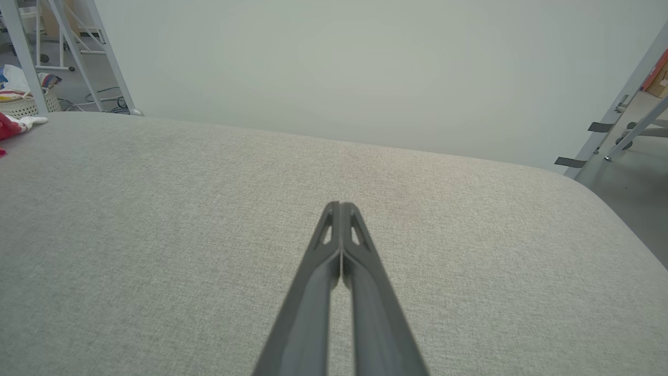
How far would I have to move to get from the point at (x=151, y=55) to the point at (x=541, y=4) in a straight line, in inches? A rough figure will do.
33in.
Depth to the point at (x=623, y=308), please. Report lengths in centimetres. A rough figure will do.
24cm.
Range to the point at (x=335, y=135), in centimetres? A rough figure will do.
68cm.
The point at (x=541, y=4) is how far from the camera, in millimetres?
444mm.
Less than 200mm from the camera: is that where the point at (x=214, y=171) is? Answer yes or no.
No.
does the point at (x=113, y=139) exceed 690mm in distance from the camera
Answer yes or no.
No.
